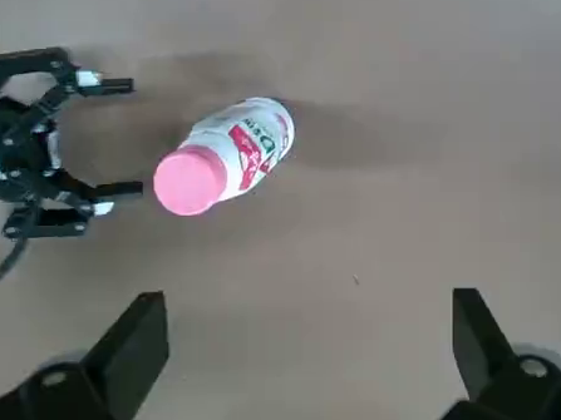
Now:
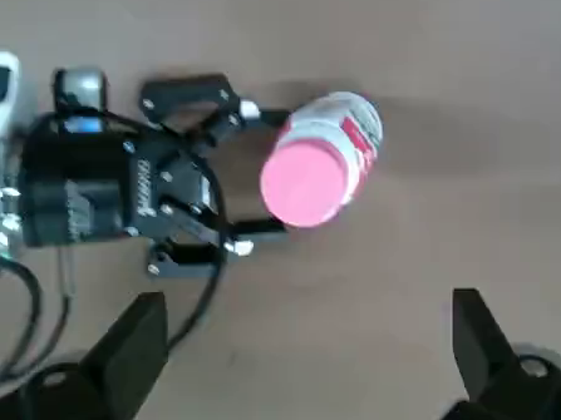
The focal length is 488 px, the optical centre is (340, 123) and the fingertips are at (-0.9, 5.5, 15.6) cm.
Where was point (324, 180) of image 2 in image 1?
[200, 182]
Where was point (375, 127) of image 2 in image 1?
[278, 129]
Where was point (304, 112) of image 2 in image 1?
[207, 120]
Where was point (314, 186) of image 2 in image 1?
[191, 186]
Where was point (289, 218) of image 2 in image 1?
[172, 208]
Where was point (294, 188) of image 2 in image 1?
[177, 186]
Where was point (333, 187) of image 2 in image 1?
[208, 187]
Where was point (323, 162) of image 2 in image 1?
[199, 167]
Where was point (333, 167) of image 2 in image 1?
[208, 171]
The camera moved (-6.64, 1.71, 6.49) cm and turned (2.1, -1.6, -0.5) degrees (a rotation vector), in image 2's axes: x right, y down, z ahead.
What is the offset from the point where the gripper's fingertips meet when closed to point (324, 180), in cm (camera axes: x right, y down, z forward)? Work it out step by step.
Same point in image 1: (200, 182)
Lens distortion: small
Corrected for the turn = (200, 182) rotated by (-2.1, 1.6, 0.5) degrees = (213, 199)
Shift in x = 213 − 324 = -111 px
Pixels from centre = 213 − 340 = -127 px
Depth = (focal length × move right − pixels from centre × move ahead) ÷ shift = (488 × (-6.64) − (-127) × 6.49) ÷ (-111) = (-3240.32 − (-824.23)) ÷ (-111) = -2416.09 ÷ (-111) = 21.8 cm
Right of the camera = (x − centre x) × depth ÷ focal length = (324 − 340) × 21.8 ÷ 488 = -0.7 cm
Down from the camera = (y − centre y) × depth ÷ focal length = (180 − 123) × 21.8 ÷ 488 = 2.5 cm
Offset = (right, down, depth) − fingertips = (-0.7, 2.5, 21.8) − (-0.9, 5.5, 15.6) = (0.2, -3.0, 6.2) cm
Between the fingers? no
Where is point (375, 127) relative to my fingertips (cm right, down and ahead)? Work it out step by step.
Same point in image 1: (278, 129)
Lens distortion: small
Corrected for the turn = (278, 129) rotated by (-2.1, 1.6, 0.5) degrees = (292, 146)
Shift in x = 292 − 375 = -83 px
Pixels from centre = 292 − 340 = -48 px
Depth = (focal length × move right − pixels from centre × move ahead) ÷ shift = (488 × (-6.64) − (-48) × 6.49) ÷ (-83) = (-3240.32 − (-311.52)) ÷ (-83) = -2928.8 ÷ (-83) = 35.3 cm
Right of the camera = (x − centre x) × depth ÷ focal length = (375 − 340) × 35.3 ÷ 488 = 2.5 cm
Down from the camera = (y − centre y) × depth ÷ focal length = (127 − 123) × 35.3 ÷ 488 = 0.3 cm
Offset = (right, down, depth) − fingertips = (2.5, 0.3, 35.3) − (-0.9, 5.5, 15.6) = (3.4, -5.2, 19.7) cm
Between the fingers? no
